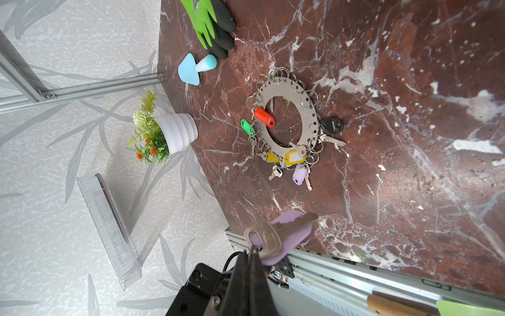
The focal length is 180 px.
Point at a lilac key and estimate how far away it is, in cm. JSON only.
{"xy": [300, 171], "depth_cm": 32.2}
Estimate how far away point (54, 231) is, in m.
0.576
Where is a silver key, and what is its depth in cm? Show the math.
Location: (325, 137)
Opposite edges: (320, 136), (343, 145)
Size in pixels = √((343 - 320)² + (145 - 136)²) = 25 px
Physical size ≈ 3.4 cm
Depth = focal length × physical size / size in pixels = 180 × 3.4 / 25 = 24.5 cm
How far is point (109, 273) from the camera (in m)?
0.619
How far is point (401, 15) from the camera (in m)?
0.161
